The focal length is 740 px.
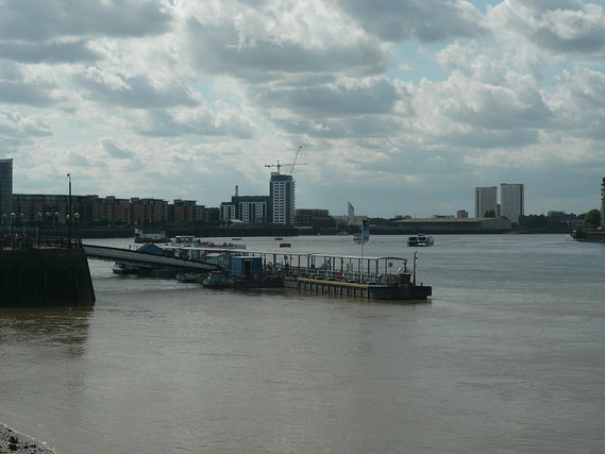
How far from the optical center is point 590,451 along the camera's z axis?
23740mm

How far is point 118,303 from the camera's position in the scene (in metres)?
63.8

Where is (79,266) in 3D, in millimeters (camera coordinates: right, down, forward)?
(-17242, 3040, 57357)

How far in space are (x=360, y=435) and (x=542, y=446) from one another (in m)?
5.95

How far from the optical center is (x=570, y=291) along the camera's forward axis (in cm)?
7884

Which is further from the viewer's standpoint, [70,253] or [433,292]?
[433,292]

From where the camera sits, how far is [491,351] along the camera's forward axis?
40.8 meters

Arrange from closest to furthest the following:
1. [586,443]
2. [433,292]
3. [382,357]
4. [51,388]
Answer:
[586,443] → [51,388] → [382,357] → [433,292]

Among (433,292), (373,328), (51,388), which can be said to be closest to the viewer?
(51,388)

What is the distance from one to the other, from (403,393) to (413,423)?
13.6ft

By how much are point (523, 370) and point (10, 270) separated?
123 feet

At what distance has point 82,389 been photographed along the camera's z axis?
31.0m

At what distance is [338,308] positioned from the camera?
198ft

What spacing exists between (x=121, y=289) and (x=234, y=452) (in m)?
57.8

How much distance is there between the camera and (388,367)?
36061mm

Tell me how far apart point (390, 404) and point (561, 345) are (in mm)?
18348

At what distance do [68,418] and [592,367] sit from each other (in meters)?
24.7

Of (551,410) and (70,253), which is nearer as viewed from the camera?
(551,410)

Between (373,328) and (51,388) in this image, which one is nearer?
(51,388)

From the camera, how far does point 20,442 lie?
23039 mm

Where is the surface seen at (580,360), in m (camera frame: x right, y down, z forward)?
(14.33, 6.92, 38.14)

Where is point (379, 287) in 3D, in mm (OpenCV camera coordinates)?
(6868, 5437, 66385)

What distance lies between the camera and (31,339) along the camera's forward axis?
4262 cm
